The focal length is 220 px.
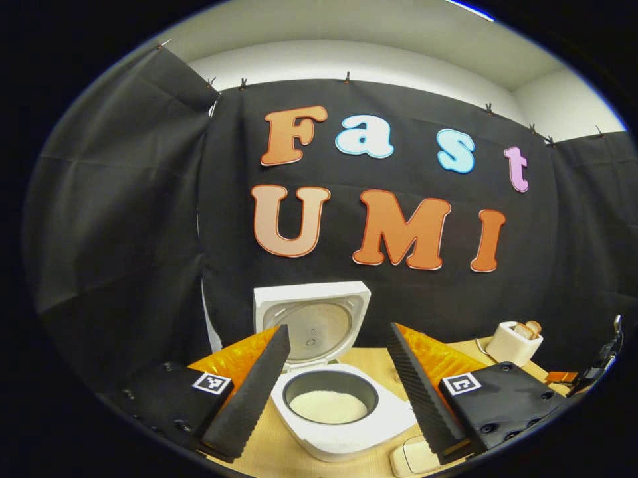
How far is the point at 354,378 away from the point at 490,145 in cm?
114.7

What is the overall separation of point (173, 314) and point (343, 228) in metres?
0.786

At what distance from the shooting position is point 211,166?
0.827 metres

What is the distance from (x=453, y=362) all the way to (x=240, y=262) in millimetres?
910

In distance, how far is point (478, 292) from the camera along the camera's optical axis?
709 millimetres

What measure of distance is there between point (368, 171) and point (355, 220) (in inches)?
8.65

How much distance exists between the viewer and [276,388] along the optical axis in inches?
13.31

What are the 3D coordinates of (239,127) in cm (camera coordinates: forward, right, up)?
(82.5, -38.6, 59.1)

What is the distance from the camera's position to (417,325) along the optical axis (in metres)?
0.753

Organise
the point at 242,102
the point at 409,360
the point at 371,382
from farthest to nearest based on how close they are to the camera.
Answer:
the point at 242,102
the point at 371,382
the point at 409,360

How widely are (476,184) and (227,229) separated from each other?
1.088 m

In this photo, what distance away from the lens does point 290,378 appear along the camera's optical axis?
0.372 meters

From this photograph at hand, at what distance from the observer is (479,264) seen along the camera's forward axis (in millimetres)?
703

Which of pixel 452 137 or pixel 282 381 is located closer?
pixel 282 381

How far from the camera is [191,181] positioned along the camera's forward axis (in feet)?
2.560

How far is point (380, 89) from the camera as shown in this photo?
0.718 metres

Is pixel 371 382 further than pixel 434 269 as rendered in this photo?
No

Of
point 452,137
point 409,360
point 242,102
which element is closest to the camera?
point 409,360

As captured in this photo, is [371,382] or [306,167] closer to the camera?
[371,382]

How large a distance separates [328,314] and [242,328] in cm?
75.2

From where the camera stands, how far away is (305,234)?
797mm

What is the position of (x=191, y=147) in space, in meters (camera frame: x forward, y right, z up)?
(0.738, -0.573, 0.456)

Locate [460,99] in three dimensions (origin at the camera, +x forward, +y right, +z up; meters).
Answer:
(0.680, 0.709, 0.842)
